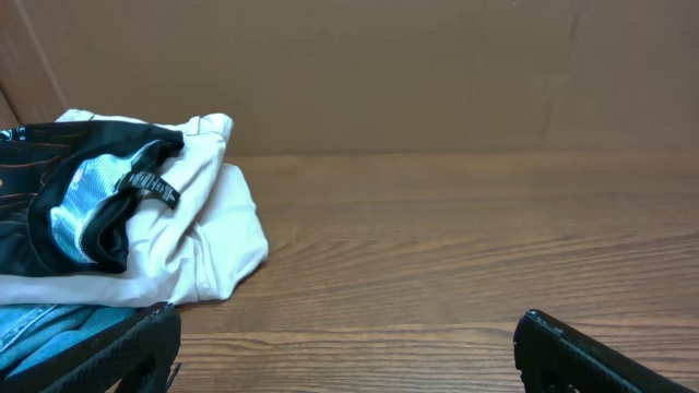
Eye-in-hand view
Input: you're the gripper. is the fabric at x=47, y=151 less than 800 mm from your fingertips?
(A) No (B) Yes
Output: B
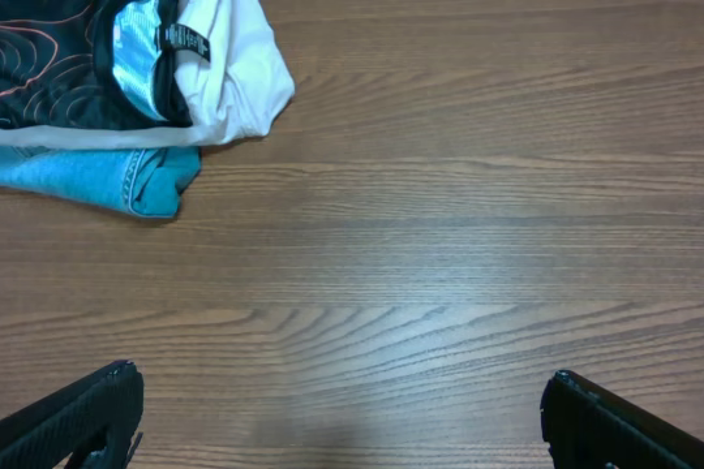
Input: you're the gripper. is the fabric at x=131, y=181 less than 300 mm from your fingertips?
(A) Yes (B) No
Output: B
